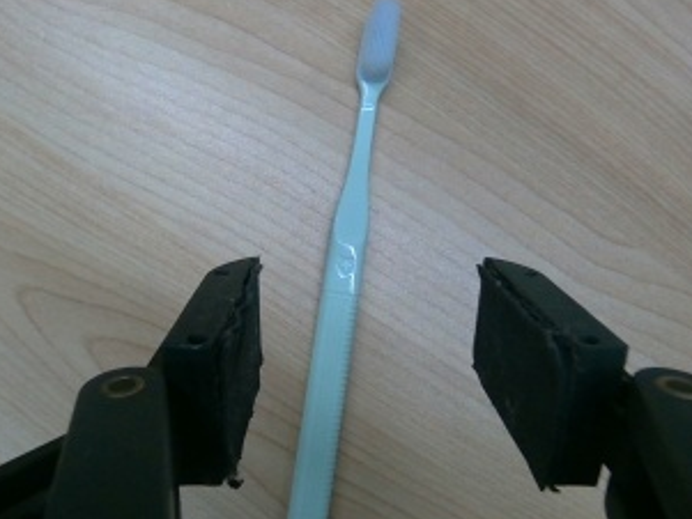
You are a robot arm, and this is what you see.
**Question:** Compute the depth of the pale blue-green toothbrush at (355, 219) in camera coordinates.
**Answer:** 17.1 centimetres

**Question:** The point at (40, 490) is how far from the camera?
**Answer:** 6.1 centimetres

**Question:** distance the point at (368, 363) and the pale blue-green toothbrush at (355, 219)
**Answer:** 4.9 centimetres

